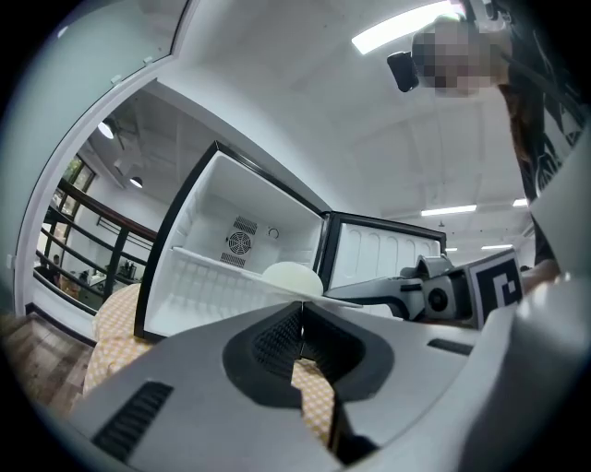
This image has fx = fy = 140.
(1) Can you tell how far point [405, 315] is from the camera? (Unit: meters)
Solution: The camera sees point [405, 315] at a depth of 0.112 m.
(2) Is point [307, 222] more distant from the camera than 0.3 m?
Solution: yep
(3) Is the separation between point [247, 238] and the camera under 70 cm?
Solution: yep
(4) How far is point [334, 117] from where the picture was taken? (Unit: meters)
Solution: The camera is separated from point [334, 117] by 2.038 m.
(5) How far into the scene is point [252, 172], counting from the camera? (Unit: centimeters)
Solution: Point [252, 172] sits 32.6 cm from the camera.
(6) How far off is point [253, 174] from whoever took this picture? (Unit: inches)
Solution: From where the picture was taken, point [253, 174] is about 13.0 in away.
